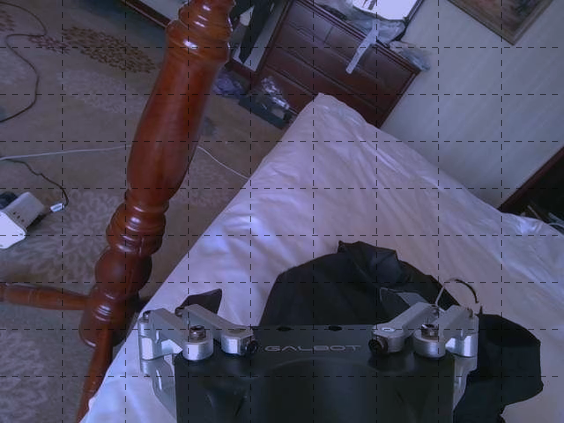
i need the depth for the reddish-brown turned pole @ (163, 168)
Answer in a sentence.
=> The camera is separated from the reddish-brown turned pole @ (163, 168) by 0.56 metres.
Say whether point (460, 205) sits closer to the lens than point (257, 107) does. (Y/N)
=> Y
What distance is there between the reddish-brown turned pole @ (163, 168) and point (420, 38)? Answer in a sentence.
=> The straight-line distance between the reddish-brown turned pole @ (163, 168) and point (420, 38) is 3.21 metres.
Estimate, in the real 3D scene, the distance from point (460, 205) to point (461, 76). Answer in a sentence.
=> distance from point (460, 205) to point (461, 76) is roughly 2.36 metres
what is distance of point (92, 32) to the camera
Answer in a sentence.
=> The estimated depth of point (92, 32) from the camera is 2.46 metres.
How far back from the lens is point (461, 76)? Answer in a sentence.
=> Point (461, 76) is at a depth of 3.11 metres.
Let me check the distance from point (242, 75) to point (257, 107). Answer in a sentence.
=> The actual distance between point (242, 75) and point (257, 107) is close to 0.64 metres.
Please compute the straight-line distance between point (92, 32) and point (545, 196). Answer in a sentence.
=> The distance of point (92, 32) from point (545, 196) is about 4.16 metres.
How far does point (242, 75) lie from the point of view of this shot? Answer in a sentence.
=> The range from the camera to point (242, 75) is 3.26 metres.
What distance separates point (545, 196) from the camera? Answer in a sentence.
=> From the viewpoint of this photo, point (545, 196) is 3.34 metres away.
